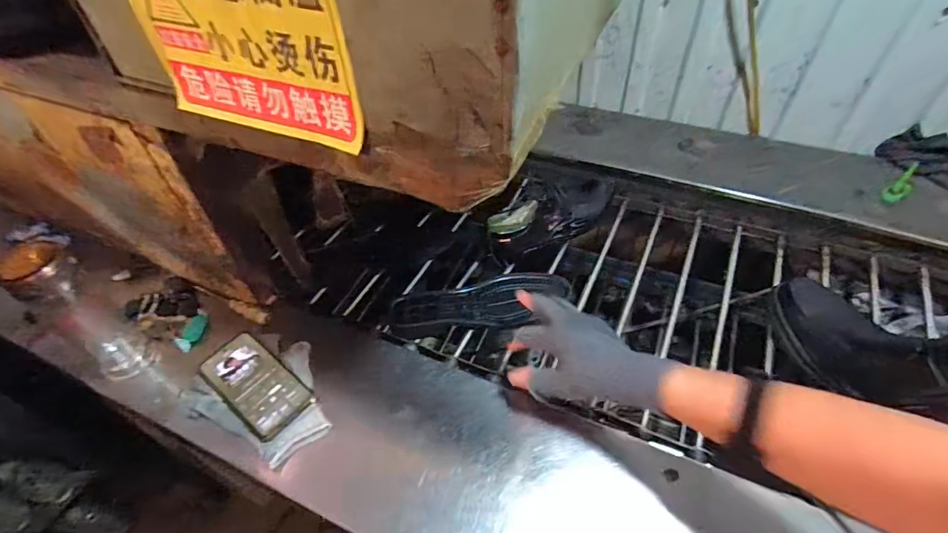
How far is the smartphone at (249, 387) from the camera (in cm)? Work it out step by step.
Edges: (220, 347), (292, 421)
Actual size across the line of sight ≈ 13.3 cm
Size in the image = √((292 − 220)² + (421 − 347)²) = 103 px
Focal length ≈ 480 px
Depth = focal length × actual size ÷ size in the image = 480 × 13.3 ÷ 103 = 62.0 cm
